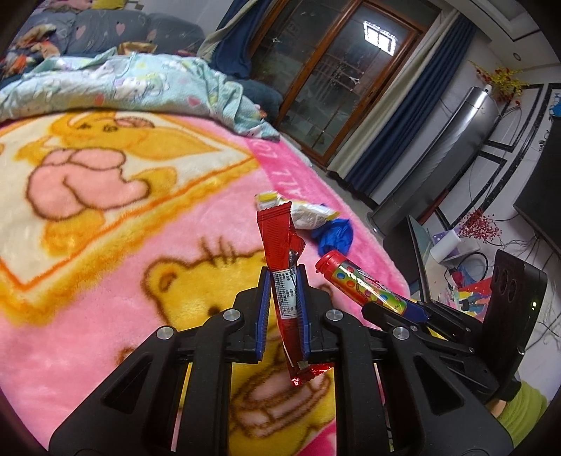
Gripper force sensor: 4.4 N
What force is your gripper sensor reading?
It's reading 4.4 N.
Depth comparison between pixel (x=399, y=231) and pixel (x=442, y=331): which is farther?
pixel (x=399, y=231)
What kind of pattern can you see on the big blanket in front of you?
It has a cartoon bear pattern.
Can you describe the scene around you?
I'm looking across a pink and yellow blanket with a few wrappers and a colourful tube near my black gripper. Behind it are a bunched-up light blue cover, a glass door with a wooden frame and dark blue curtains. On the right there's a tall silver cylinder, some flowers and a lot of cables.
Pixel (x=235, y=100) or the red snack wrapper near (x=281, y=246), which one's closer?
red snack wrapper near (x=281, y=246)
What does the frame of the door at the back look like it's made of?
It looks like it's made of brown wood.
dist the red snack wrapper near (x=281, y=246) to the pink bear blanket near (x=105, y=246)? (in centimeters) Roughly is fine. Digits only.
15
